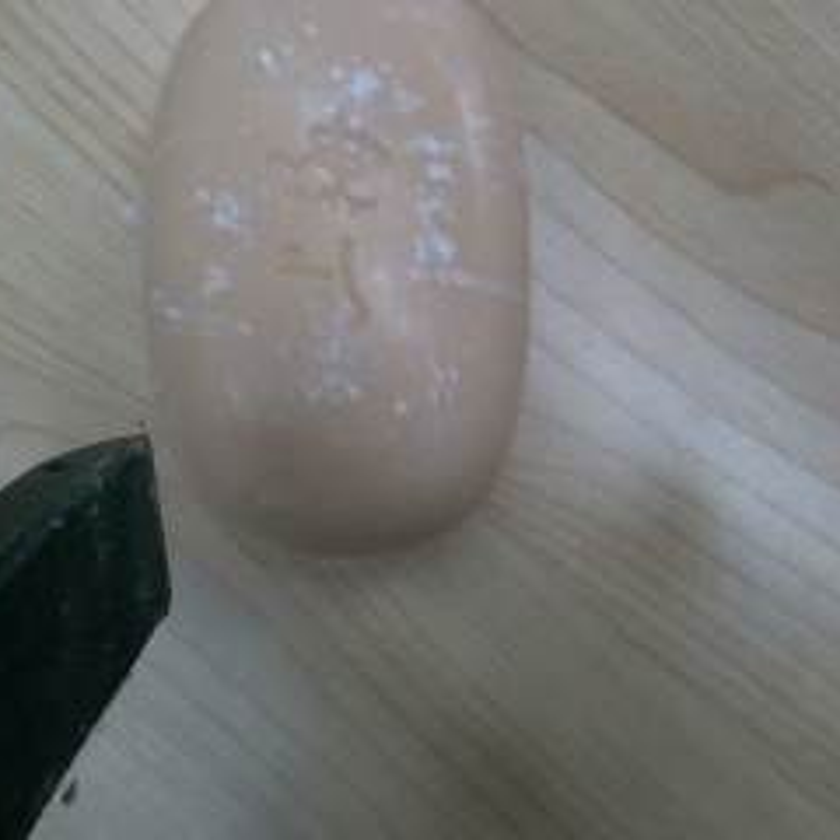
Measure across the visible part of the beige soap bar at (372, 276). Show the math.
True span ~ 5.5 cm
Edge pixels: (148, 276), (526, 276)
Span in the image = 526 - 148 = 378 px
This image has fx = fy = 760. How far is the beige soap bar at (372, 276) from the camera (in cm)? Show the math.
Distance = focal length * true span / span in the image = 760 * 5.5 / 378 = 11.1 cm
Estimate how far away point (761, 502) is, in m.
0.133
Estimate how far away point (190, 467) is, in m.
0.112
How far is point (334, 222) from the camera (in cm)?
10.6
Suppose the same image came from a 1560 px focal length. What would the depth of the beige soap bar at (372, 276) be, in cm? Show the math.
Distance = focal length * true span / span in the image = 1560 * 5.5 / 378 = 22.7 cm
